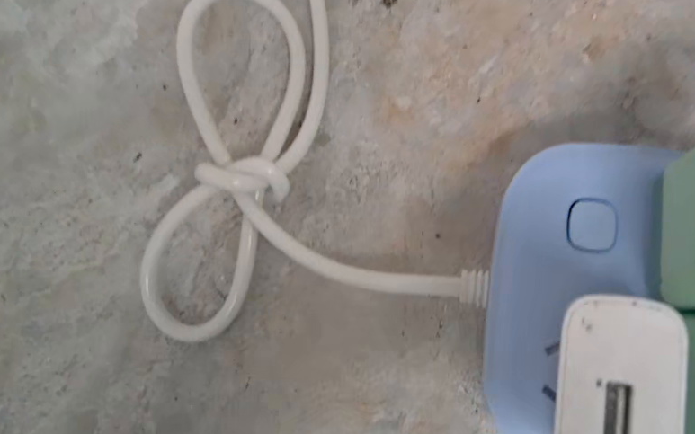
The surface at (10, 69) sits 265 mm from the camera.
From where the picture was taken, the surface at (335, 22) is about 236 mm away.
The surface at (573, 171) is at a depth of 183 mm.
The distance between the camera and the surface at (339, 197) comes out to 229 mm.
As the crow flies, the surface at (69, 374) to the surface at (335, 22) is 154 mm.
